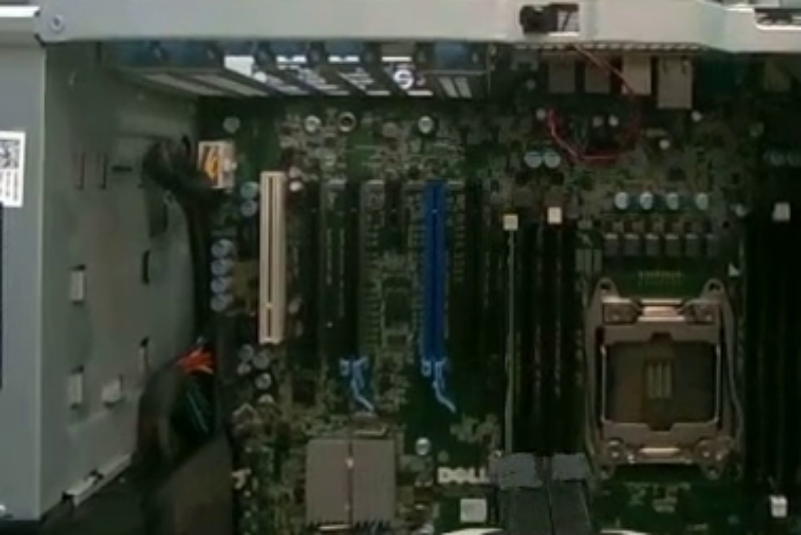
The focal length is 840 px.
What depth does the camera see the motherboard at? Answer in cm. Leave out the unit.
42.8

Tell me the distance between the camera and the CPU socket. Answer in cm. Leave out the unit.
42.7

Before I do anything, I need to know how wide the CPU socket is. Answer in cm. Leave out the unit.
7.5

